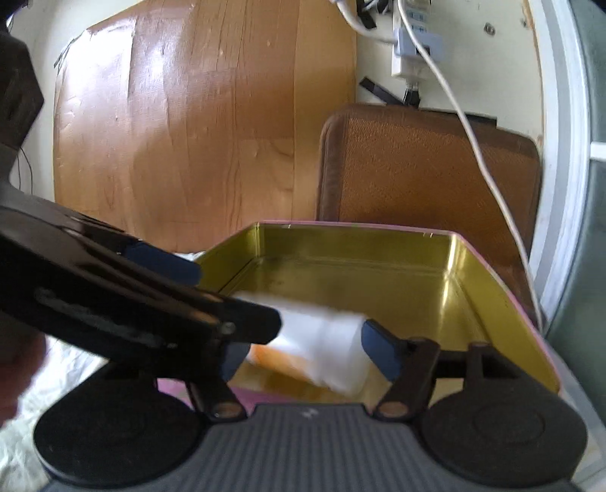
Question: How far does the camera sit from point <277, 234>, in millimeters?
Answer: Maybe 419 millimeters.

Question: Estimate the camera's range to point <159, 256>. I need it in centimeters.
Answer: It's 16.5 centimeters away.

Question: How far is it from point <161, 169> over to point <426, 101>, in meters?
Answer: Somewhere around 0.449 meters.

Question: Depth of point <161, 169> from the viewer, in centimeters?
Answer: 43.1 centimeters.

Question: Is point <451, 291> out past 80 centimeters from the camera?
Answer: No

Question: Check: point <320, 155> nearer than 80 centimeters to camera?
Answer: Yes

